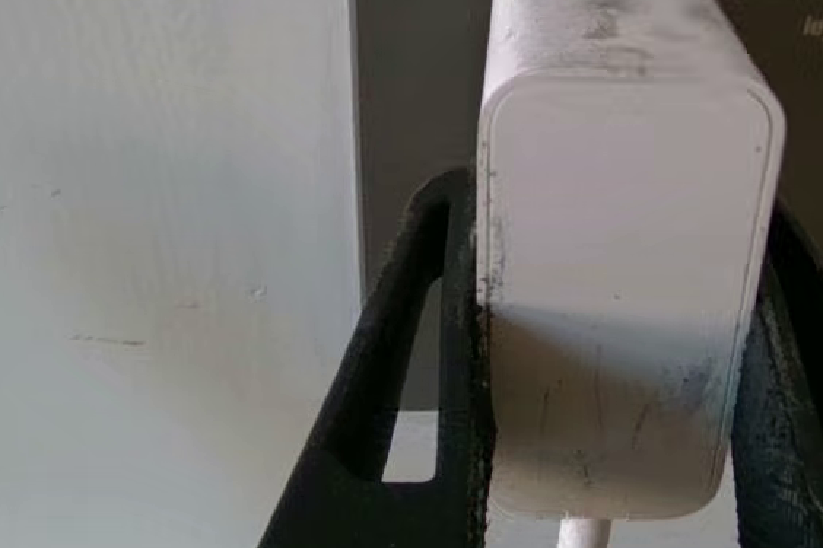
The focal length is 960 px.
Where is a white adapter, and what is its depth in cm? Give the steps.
Pixel: (634, 121)
Opposite edges: (477, 230), (764, 244)
Span in the image = √((764 − 477)² + (244 − 230)²) = 287 px
Real span ≈ 2.8 cm
Distance = focal length × real span ÷ span in the image = 960 × 2.8 ÷ 287 = 9.4 cm
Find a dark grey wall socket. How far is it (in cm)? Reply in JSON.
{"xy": [814, 22], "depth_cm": 15.0}
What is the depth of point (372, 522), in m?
0.07
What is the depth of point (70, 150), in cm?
16.5
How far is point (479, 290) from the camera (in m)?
0.10
